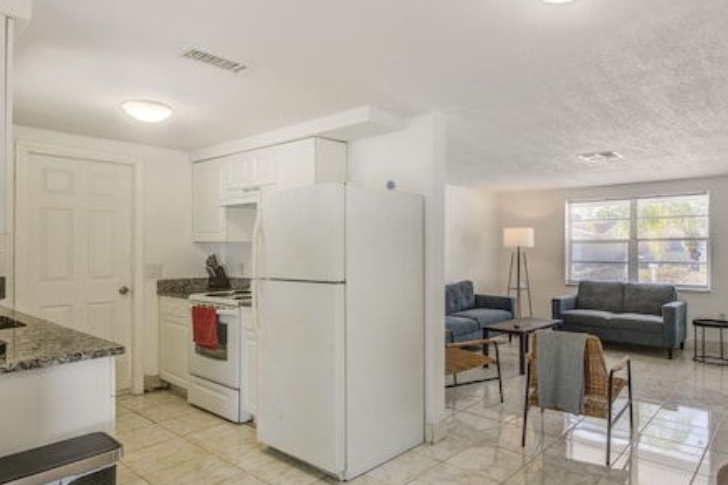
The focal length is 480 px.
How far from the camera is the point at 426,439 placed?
10.7 feet

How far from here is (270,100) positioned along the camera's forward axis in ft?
10.6

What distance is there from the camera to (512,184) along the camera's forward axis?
22.0ft

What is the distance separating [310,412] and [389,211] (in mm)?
1313

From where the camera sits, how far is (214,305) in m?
3.99

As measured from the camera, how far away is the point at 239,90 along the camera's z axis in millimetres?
3053

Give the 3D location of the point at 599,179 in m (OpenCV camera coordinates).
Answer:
(3.09, -0.82, 6.03)

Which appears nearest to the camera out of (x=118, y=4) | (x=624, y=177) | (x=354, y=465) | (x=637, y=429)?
(x=118, y=4)

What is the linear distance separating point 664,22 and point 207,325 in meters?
3.55

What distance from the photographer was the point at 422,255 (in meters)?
3.32

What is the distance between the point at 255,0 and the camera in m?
1.97

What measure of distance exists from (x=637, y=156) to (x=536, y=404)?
9.50 feet

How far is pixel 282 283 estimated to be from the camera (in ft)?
10.2

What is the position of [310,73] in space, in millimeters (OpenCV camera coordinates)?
(-280, -927, 2734)

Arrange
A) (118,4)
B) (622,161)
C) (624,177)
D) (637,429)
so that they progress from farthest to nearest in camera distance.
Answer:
(624,177)
(622,161)
(637,429)
(118,4)

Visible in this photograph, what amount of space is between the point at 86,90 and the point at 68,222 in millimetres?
1604

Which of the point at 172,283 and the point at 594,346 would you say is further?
the point at 172,283

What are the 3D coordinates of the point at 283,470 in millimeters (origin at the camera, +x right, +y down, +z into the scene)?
(-469, 1381, 2959)

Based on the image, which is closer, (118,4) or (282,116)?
(118,4)

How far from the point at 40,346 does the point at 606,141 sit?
162 inches

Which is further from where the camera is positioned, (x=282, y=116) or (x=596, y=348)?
(x=282, y=116)

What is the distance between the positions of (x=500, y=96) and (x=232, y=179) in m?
2.55

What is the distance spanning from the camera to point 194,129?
13.4 ft
